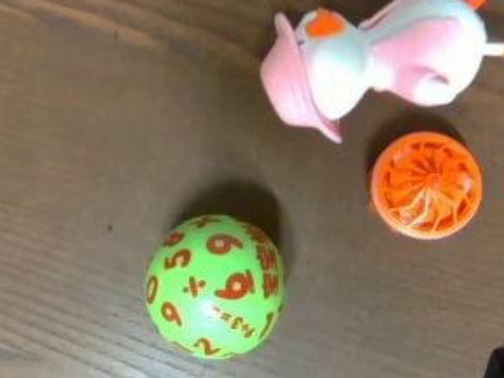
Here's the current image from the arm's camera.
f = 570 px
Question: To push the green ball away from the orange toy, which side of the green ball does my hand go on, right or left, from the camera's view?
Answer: Right.

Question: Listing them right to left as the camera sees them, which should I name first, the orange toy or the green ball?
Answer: The orange toy.

